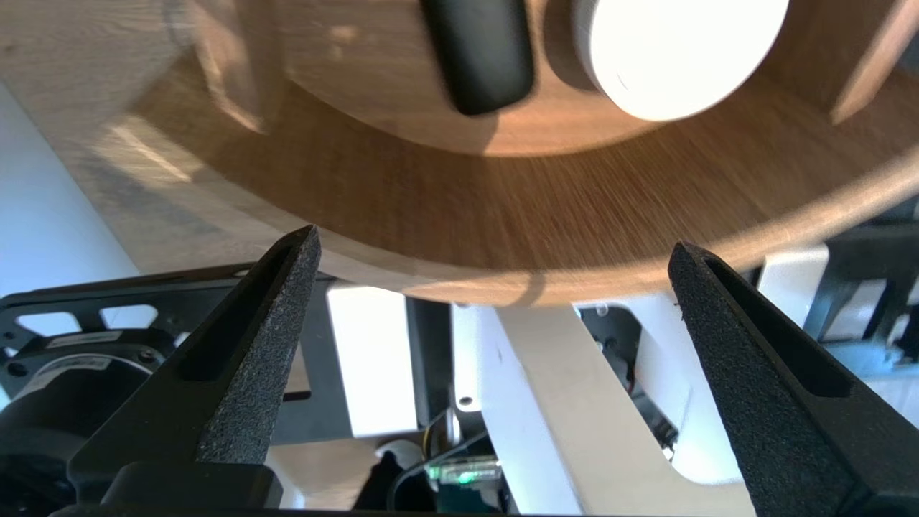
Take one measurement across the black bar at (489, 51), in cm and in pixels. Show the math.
Actual size ≈ 4.6 cm
Edges: (437, 59), (531, 45)
Apparent size = √((531 - 437)² + (59 - 45)²) = 95 px
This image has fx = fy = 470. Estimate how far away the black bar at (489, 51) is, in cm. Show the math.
Distance from the camera = focal length × actual size / apparent size = 470 × 4.6 / 95 = 22.8 cm
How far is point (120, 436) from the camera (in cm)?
6.4
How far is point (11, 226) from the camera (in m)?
0.728
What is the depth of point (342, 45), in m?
0.226
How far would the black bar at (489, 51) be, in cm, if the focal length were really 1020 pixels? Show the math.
Distance from the camera = focal length × actual size / apparent size = 1020 × 4.6 / 95 = 49.4 cm
